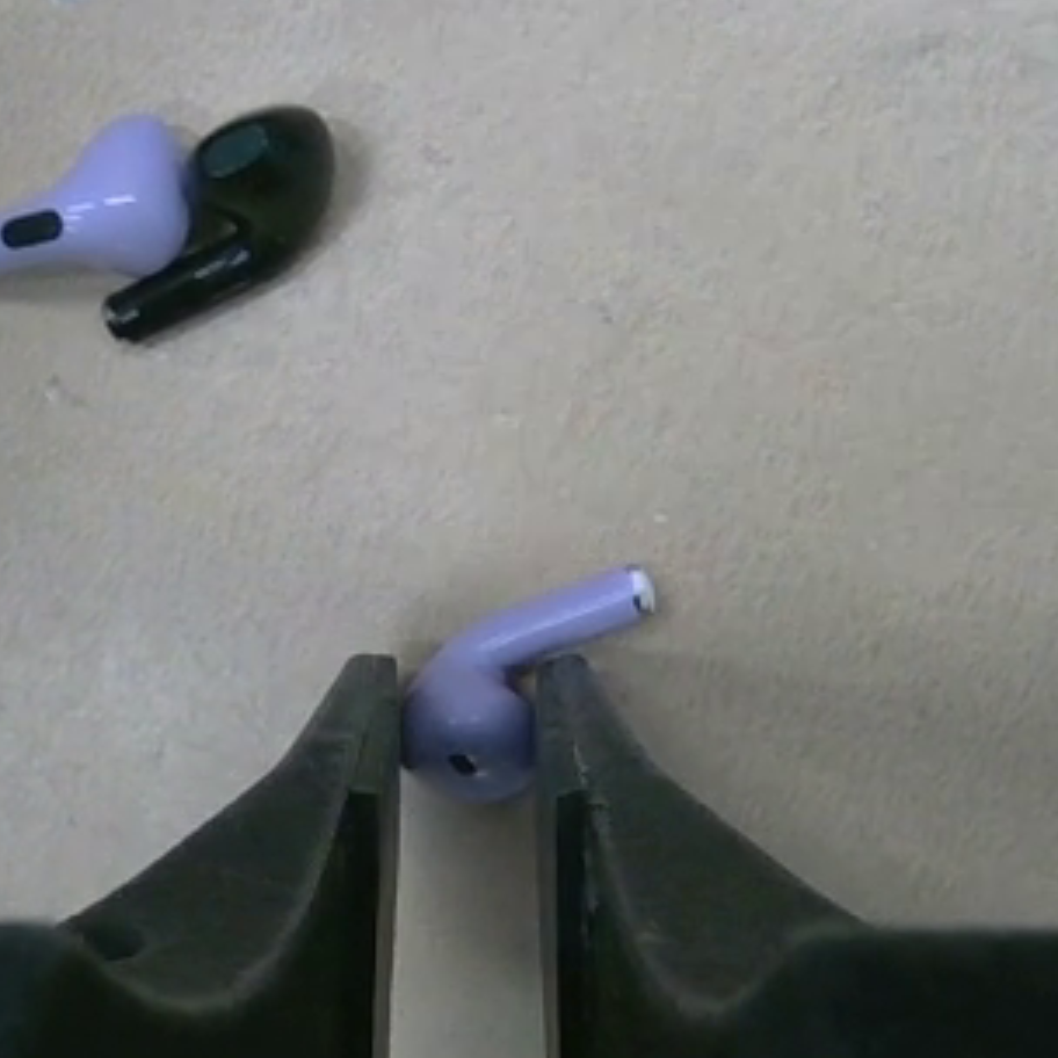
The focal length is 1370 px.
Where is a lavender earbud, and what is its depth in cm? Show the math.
Pixel: (471, 725)
Edges: (432, 785), (579, 582)
Size in pixels = sqrt((579 - 432)**2 + (785 - 582)**2) = 251 px
Actual size ~ 2.7 cm
Depth = focal length * actual size / size in pixels = 1370 * 2.7 / 251 = 14.7 cm
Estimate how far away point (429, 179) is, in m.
0.146
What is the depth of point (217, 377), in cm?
15.3
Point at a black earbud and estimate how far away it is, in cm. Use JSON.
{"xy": [262, 175], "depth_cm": 13.5}
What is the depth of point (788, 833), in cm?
15.3
